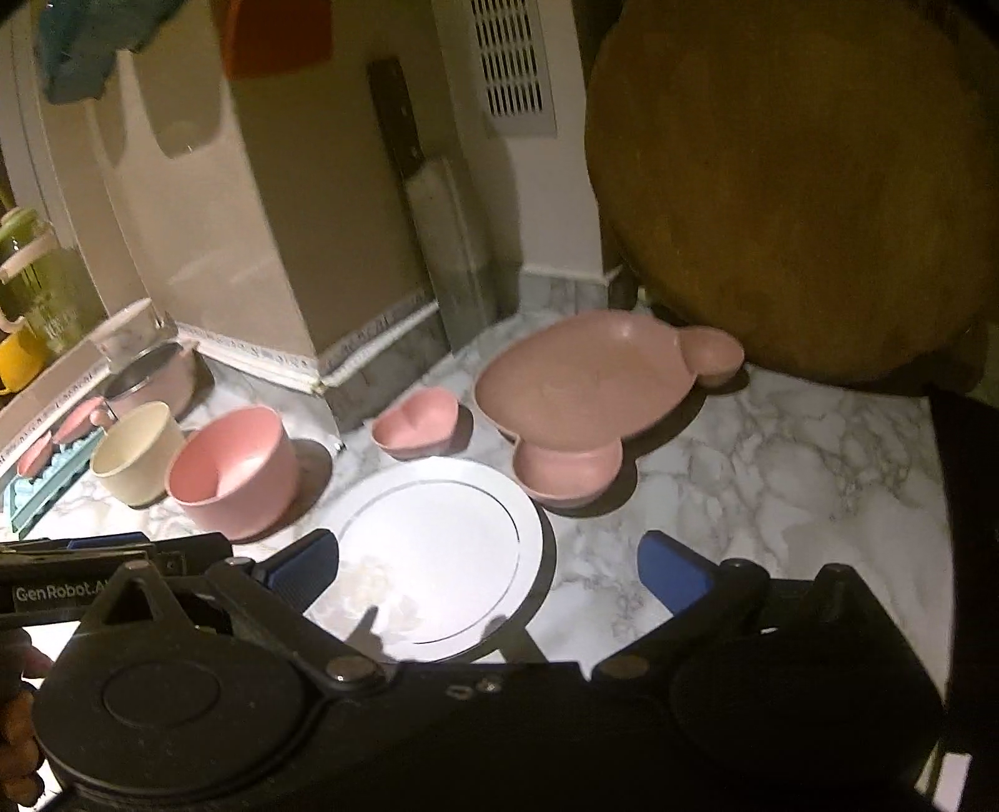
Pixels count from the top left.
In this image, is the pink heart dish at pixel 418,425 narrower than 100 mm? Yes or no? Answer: Yes.
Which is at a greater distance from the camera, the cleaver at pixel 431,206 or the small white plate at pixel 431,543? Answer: The cleaver.
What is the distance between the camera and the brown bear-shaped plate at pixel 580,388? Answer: 401 mm.
